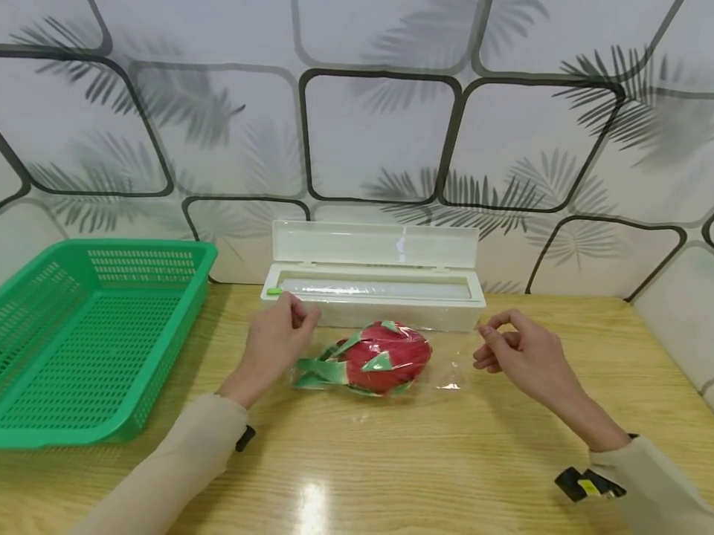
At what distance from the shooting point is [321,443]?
442 mm

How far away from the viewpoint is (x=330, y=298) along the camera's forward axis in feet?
1.75

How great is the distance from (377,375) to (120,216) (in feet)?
1.54

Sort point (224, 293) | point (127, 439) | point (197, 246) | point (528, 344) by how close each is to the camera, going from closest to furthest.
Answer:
point (528, 344)
point (127, 439)
point (197, 246)
point (224, 293)

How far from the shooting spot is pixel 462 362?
53.0cm

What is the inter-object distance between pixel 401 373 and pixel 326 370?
96mm

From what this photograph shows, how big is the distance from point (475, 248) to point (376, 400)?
304 mm

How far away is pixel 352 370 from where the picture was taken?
0.45 metres

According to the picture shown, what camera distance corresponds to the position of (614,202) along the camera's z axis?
0.52 metres

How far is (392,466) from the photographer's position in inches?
16.63

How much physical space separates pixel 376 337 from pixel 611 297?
48.7cm

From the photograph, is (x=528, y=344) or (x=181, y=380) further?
(x=181, y=380)

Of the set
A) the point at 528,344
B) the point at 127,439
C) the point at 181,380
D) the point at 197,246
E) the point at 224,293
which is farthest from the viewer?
the point at 224,293

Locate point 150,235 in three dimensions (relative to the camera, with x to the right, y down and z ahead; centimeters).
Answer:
(-33.7, -5.8, 59.0)

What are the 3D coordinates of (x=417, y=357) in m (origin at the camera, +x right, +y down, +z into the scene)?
(0.076, 0.126, 0.450)

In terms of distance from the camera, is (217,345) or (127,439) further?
(217,345)

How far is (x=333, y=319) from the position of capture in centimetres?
51.6

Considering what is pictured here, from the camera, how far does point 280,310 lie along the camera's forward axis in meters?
0.46

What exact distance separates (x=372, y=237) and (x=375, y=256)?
35 mm

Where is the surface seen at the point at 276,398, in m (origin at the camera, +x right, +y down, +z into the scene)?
(-0.107, 0.195, 0.481)

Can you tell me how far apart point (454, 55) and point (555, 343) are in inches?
14.50

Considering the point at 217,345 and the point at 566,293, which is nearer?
the point at 217,345

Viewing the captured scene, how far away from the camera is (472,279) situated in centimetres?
57.5
